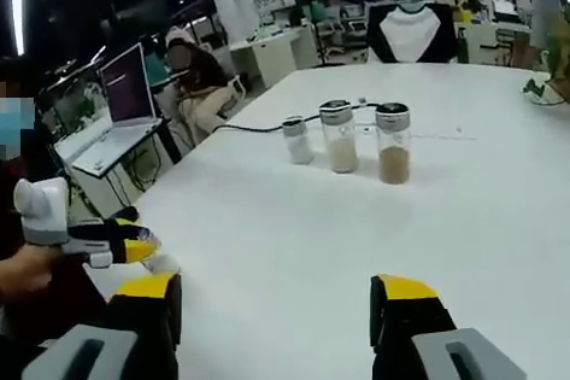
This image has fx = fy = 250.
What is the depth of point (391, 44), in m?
1.014
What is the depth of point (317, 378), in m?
0.185
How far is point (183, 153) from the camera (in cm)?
221.7
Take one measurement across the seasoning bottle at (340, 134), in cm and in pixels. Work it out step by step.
Actual size ≈ 13.2 cm
Endpoints: (333, 100), (348, 172)
Size in the image = √((348 - 333)² + (172 - 100)²) = 74 px
